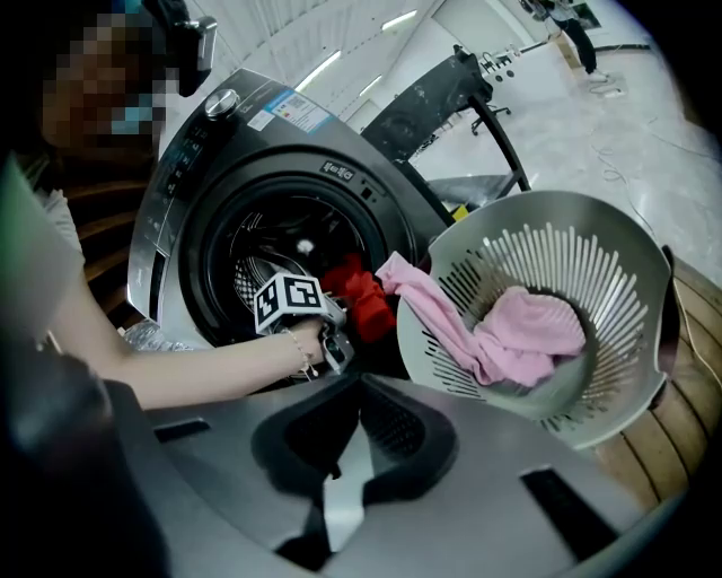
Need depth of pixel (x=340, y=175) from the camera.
27.0 centimeters.

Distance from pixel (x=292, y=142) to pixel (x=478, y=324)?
53.2 centimeters.

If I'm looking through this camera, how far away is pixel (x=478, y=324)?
36.3 centimeters.

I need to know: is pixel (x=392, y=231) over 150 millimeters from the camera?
Yes.

